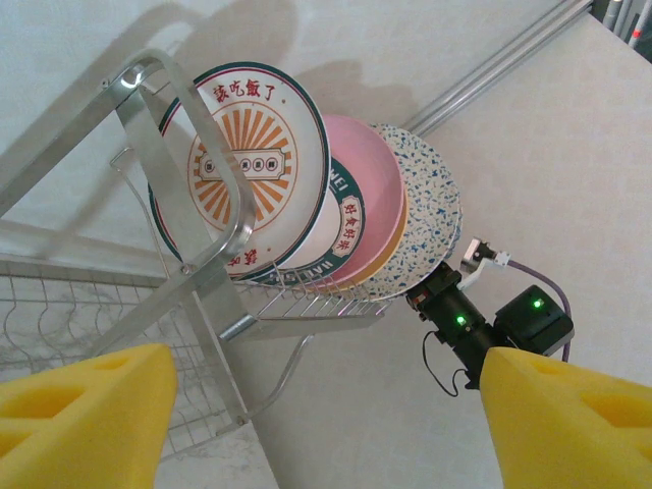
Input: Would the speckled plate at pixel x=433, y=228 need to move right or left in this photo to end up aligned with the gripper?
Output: Left
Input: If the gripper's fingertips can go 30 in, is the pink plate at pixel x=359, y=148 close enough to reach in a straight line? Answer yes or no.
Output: Yes
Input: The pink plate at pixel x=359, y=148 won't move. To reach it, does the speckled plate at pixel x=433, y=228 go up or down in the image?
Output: Up
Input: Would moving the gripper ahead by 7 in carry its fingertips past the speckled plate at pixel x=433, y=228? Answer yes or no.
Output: No
